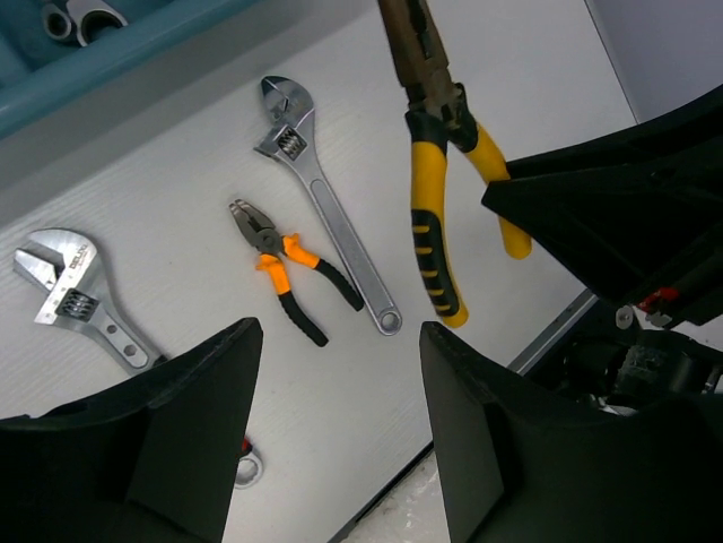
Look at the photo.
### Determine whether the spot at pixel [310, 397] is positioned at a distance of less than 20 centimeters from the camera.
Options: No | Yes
No

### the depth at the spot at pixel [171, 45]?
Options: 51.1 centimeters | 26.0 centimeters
26.0 centimeters

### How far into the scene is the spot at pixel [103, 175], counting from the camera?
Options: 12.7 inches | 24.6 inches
12.7 inches

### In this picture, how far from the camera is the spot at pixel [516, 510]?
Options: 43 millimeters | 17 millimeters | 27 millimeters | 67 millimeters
67 millimeters

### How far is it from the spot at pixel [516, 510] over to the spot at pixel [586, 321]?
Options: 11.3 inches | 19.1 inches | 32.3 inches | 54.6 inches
19.1 inches

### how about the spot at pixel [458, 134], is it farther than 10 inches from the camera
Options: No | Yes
No

